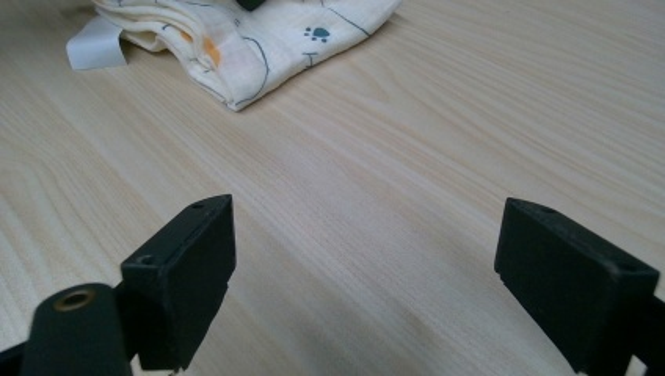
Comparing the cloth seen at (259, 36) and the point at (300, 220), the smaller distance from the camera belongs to the point at (300, 220).
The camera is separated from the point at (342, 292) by 0.132m.
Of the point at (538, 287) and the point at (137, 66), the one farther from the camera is the point at (137, 66).
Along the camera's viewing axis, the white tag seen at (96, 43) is 0.190m out.
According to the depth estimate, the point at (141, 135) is 0.170m from the camera.
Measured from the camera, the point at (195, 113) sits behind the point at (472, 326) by 0.052m.
